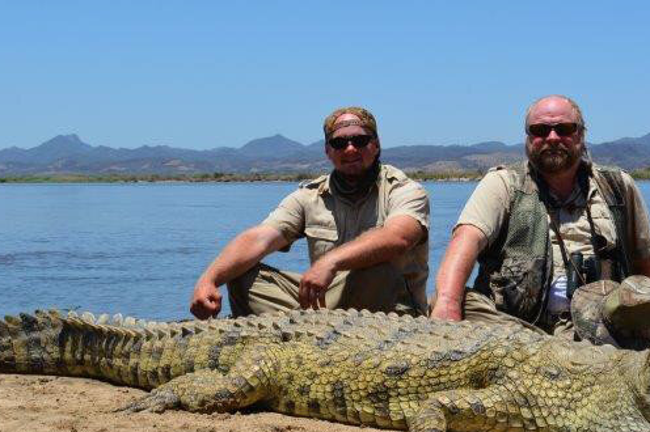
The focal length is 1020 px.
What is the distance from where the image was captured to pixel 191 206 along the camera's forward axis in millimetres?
41189

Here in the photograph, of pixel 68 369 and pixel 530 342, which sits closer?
pixel 530 342

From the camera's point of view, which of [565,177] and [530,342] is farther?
[565,177]

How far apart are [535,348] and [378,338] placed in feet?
2.75

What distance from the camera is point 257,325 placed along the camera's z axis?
5.77 metres

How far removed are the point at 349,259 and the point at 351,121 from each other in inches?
37.4

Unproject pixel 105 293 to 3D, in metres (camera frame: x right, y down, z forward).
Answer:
(-2.82, 1.00, 13.43)

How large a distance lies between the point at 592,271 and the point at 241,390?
219cm

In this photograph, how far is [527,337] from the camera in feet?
16.5

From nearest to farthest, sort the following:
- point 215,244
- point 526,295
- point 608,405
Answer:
1. point 608,405
2. point 526,295
3. point 215,244

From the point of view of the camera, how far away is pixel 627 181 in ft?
19.9

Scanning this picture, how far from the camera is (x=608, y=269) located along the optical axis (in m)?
6.06

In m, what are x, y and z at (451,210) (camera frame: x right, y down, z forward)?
(4.18, -0.19, 33.50)

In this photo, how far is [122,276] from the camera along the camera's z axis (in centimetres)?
1537

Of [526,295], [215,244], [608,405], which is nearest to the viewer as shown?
[608,405]

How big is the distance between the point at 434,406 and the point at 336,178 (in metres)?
2.27

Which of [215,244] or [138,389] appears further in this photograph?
[215,244]

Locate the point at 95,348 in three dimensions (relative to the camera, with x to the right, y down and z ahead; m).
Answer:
(-1.40, 0.81, 6.39)

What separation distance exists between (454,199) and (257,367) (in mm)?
37822

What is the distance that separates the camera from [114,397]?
6.01 meters

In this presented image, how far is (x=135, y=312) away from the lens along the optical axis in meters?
11.7

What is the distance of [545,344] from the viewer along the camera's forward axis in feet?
16.3

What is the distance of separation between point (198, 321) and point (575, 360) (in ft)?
7.65
